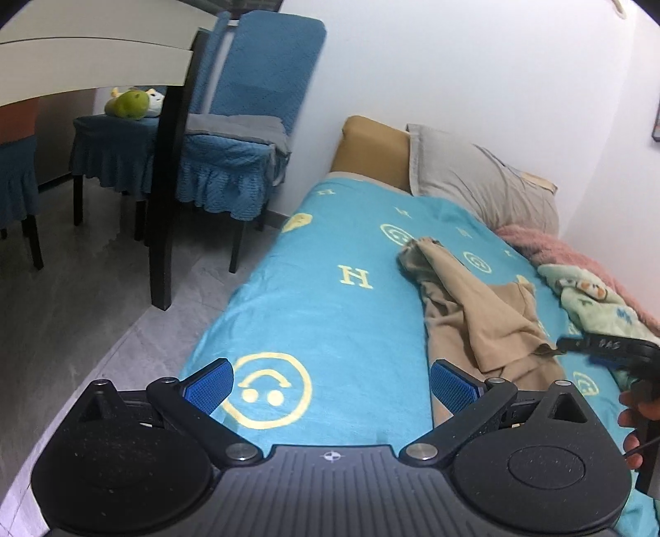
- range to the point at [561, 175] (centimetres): 101
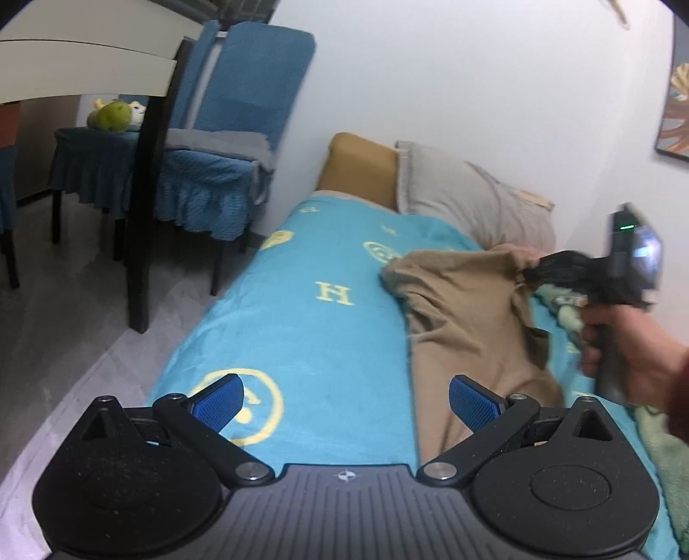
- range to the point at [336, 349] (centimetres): 30
